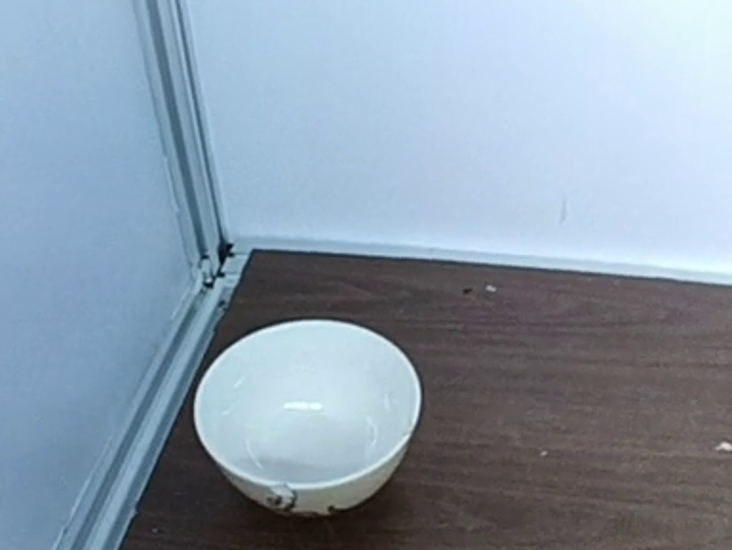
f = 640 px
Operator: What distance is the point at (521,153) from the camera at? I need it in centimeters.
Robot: 50 centimeters or so.
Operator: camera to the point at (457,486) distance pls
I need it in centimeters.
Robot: The point at (457,486) sits about 35 centimeters away.
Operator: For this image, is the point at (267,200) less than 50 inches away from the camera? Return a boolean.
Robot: True
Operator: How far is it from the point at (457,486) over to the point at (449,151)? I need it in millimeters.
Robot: They're about 267 millimeters apart.
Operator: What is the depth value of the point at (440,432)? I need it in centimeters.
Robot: 38 centimeters or so.
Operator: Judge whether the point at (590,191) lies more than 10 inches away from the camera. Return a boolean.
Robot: True
